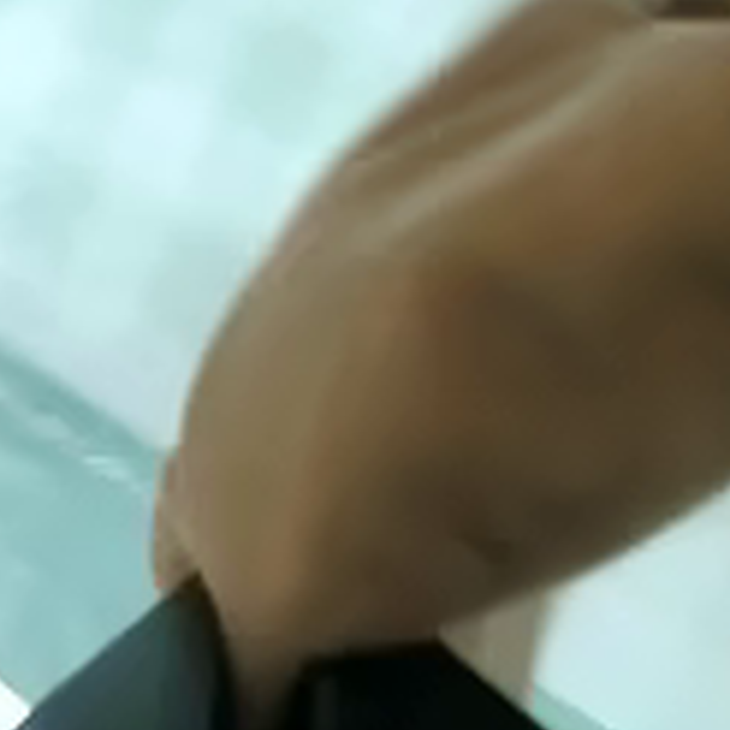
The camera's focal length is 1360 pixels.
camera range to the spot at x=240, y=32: 19.7 in
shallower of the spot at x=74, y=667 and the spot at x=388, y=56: the spot at x=388, y=56
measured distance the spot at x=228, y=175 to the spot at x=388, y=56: 3.0 in
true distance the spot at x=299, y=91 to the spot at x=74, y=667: 9.6 in
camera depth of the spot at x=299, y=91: 19.2 in
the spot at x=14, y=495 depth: 21.8 in
